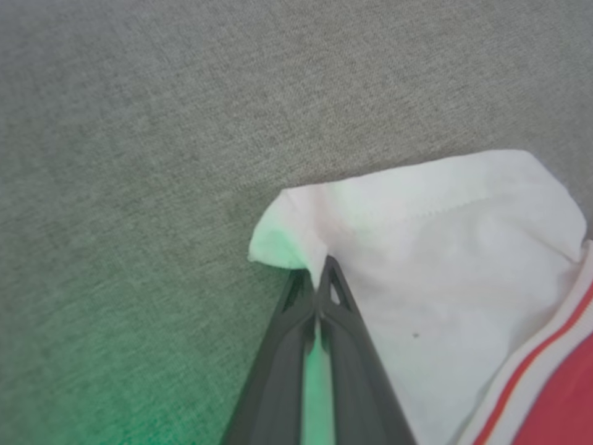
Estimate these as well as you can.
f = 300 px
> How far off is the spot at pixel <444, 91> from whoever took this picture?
12.9 centimeters, roughly.
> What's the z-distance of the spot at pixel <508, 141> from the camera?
Somewhere near 13.0 centimeters.
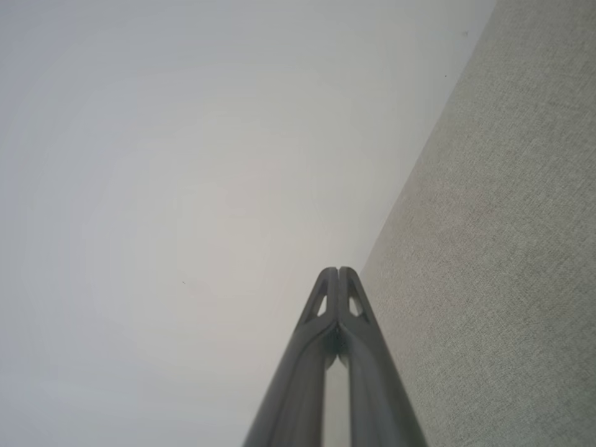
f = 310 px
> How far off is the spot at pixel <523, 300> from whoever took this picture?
16.4 centimeters, roughly.
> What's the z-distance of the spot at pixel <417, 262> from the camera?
Somewhere near 29.4 centimeters.
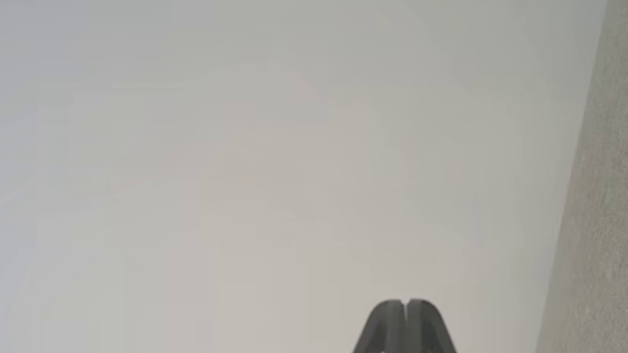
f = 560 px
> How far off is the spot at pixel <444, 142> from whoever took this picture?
59.2 centimeters, roughly.
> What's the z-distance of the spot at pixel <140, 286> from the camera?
Somewhere near 69.3 centimeters.
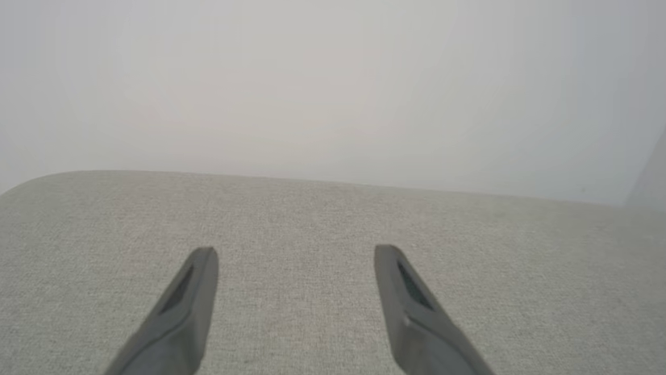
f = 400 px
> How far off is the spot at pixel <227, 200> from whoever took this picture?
42.9 centimeters, roughly.
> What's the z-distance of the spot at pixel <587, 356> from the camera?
Somewhere near 28.0 centimeters.
